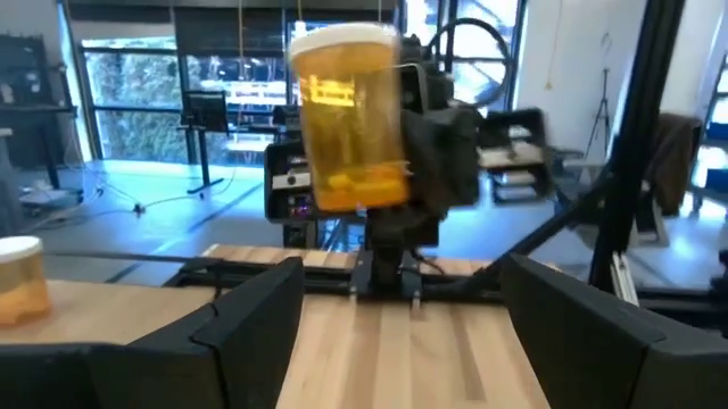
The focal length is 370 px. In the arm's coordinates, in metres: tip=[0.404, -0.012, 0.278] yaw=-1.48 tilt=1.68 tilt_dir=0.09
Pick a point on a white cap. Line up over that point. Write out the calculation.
White cap: pixel (18, 248)
Where the gripper would land: below the image
Offset right in the image ~ -0.286 m
Offset up in the image ~ 0.174 m
Image right, in the arm's axes = (cos(yaw), sin(yaw)) = (cos(-1.48), sin(-1.48)) = (0.091, -0.996)
Image up, in the arm's axes = (-sin(yaw), cos(yaw)) = (0.996, 0.091)
Move = offset right * image right + offset up * image up = -0.286 * (0.091, -0.996) + 0.174 * (0.996, 0.091) = (0.147, 0.301) m
Goal = tip + move = (0.404, -0.012) + (0.147, 0.301) = (0.551, 0.289) m
Length of the move = sqrt(0.147**2 + 0.301**2) = 0.335 m
Already lined up (within 0.02 m)? 0.335 >= 0.02, so no
